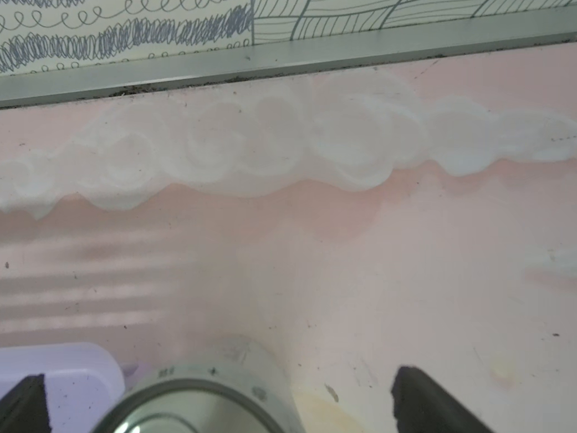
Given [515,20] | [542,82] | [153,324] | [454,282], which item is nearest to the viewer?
[153,324]

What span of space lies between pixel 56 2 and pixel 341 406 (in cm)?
28.7

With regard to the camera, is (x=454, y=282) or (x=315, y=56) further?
(x=315, y=56)

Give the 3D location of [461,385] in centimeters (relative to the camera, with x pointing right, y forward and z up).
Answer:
(8.8, 22.9, -8.3)

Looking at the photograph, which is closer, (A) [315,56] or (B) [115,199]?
(B) [115,199]

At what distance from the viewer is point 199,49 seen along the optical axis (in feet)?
0.921

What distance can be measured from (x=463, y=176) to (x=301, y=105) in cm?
10.9

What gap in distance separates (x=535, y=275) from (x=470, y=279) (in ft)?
0.115

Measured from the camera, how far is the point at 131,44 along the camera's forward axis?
261mm

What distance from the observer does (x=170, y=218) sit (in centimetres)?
23.6

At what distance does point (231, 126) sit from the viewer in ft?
0.832

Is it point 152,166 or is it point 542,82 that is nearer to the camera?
point 152,166

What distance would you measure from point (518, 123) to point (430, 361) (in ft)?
0.501

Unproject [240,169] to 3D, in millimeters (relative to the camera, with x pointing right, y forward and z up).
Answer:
(-34, 247, 30)

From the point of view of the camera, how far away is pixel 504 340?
9.33 inches

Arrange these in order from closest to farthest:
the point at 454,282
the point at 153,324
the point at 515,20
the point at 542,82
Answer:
1. the point at 153,324
2. the point at 454,282
3. the point at 542,82
4. the point at 515,20

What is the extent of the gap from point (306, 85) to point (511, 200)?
0.469 ft

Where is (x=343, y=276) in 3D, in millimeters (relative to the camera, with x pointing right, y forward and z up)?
(30, 237, -32)

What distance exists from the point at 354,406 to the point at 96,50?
0.936 ft

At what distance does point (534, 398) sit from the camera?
23.2cm

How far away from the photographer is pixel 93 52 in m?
0.261

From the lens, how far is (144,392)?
0.081m

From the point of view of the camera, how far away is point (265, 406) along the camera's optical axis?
0.272 ft
